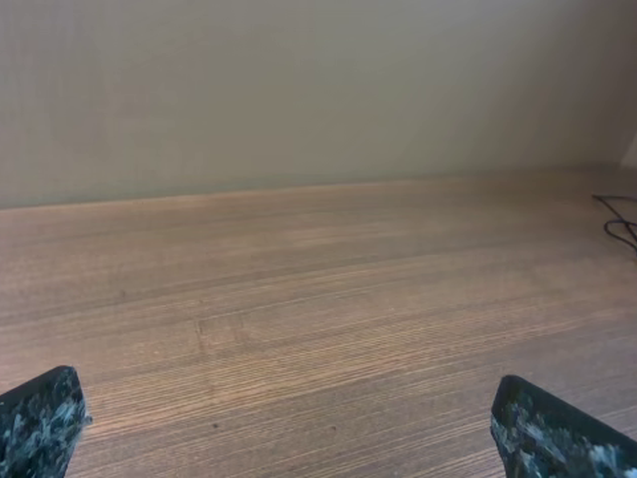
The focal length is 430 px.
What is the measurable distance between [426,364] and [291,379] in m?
0.11

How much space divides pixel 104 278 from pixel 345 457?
290 mm

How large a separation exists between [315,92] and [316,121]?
0.04m

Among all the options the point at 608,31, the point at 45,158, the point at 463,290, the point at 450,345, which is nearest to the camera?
the point at 450,345

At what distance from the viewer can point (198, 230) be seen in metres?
0.52

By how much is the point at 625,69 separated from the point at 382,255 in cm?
69.6

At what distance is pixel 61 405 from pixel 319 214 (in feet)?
1.69

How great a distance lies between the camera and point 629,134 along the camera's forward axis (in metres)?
0.94

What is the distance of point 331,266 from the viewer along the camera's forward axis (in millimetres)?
479

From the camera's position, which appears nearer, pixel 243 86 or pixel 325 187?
pixel 243 86

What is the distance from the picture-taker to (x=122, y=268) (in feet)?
1.43

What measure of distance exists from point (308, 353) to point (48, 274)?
0.27 metres

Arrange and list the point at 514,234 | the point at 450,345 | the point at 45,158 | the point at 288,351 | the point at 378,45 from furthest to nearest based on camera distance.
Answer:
the point at 378,45 → the point at 514,234 → the point at 45,158 → the point at 450,345 → the point at 288,351

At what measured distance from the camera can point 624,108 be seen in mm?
892

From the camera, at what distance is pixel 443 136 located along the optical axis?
2.480 ft

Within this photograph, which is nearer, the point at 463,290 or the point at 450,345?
the point at 450,345

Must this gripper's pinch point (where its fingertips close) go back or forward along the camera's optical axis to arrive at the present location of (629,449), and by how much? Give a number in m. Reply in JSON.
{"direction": "back", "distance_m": 0.030}

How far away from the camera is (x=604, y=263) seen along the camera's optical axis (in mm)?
543

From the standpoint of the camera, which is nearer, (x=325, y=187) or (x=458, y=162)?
(x=325, y=187)

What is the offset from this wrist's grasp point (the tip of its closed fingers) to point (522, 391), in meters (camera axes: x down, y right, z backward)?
(-0.004, 0.047, 0.007)

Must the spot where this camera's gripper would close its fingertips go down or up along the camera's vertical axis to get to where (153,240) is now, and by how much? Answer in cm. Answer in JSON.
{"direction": "up", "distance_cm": 3.2}

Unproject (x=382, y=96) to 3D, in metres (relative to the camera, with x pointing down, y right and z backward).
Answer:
(-0.222, 0.099, -0.675)

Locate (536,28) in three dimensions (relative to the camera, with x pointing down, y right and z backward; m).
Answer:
(-0.346, 0.358, -0.724)

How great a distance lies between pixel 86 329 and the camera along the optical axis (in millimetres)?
351

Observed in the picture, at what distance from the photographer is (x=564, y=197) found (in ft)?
2.44

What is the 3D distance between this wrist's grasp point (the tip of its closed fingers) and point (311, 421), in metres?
0.22

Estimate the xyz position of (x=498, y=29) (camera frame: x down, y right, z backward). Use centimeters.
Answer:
(-33.2, 28.5, -69.7)
